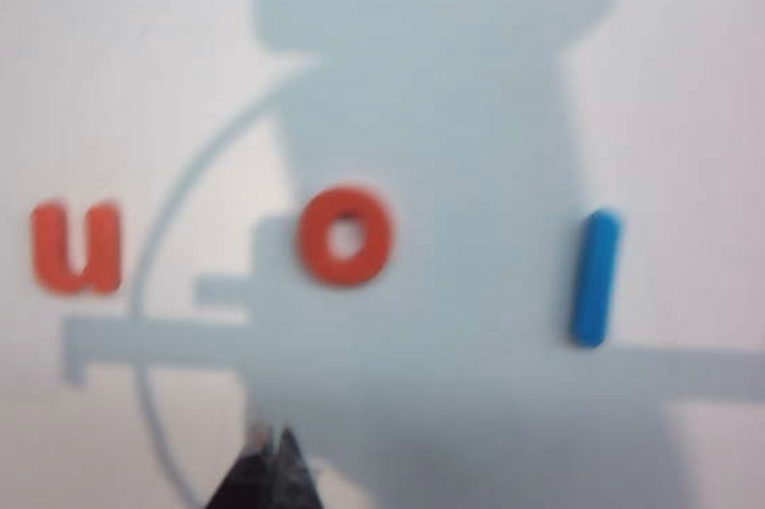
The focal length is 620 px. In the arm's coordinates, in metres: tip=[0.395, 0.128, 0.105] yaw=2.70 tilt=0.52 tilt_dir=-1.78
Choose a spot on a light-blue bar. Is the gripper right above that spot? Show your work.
Light-blue bar: pixel (595, 278)
Where the gripper would land: (336, 327)
Gap right in the image: about 0.064 m
Gap up in the image: about 0.017 m
Image right, in the arm's axes = (cos(yaw), sin(yaw)) = (cos(2.70), sin(2.70)) = (-0.904, 0.427)
Image up, in the arm's axes = (-sin(yaw), cos(yaw)) = (-0.427, -0.904)
Move = gap right * image right + gap up * image up = 0.064 * (-0.904, 0.427) + 0.017 * (-0.427, -0.904) = (-0.065, 0.012) m
Target = tip + move = (0.395, 0.128) + (-0.065, 0.012) = (0.330, 0.140) m
Length of the move = sqrt((-0.065)^2 + 0.012^2) = 0.066 m
Lined up (within 0.02 m)? 0.066 >= 0.02, so no
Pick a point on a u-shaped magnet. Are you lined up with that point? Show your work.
U-shaped magnet: pixel (50, 251)
Where the gripper would land: (336, 327)
Gap right in the image: about -0.076 m
Gap up in the image: about 0.020 m
Image right, in the arm's axes = (cos(yaw), sin(yaw)) = (cos(2.70), sin(2.70)) = (-0.904, 0.427)
Image up, in the arm's axes = (-sin(yaw), cos(yaw)) = (-0.427, -0.904)
Move = gap right * image right + gap up * image up = -0.076 * (-0.904, 0.427) + 0.020 * (-0.427, -0.904) = (0.060, -0.051) m
Target = tip + move = (0.395, 0.128) + (0.060, -0.051) = (0.455, 0.077) m
Length of the move = sqrt(0.060^2 + (-0.051)^2) = 0.079 m
Lined up (within 0.02 m)? 0.079 >= 0.02, so no
